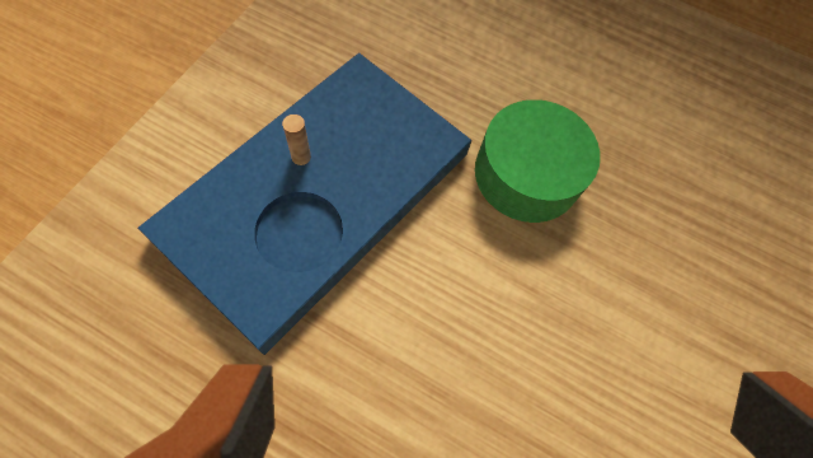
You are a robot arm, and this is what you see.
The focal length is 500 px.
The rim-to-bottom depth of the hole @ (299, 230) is 0.5 cm.
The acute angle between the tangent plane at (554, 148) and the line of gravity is 90°.
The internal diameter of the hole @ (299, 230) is 3.9 cm.
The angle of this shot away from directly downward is 23°.
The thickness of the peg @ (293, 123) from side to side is 0.9 cm.
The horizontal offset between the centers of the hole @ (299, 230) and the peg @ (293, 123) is 3.8 cm.
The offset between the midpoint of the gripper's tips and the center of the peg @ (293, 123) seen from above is 13.3 cm.
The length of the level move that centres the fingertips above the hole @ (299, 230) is 10.1 cm.
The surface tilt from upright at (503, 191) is 1°.
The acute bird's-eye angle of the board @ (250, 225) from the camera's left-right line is 48°.
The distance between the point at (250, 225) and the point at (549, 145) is 14.1 cm.
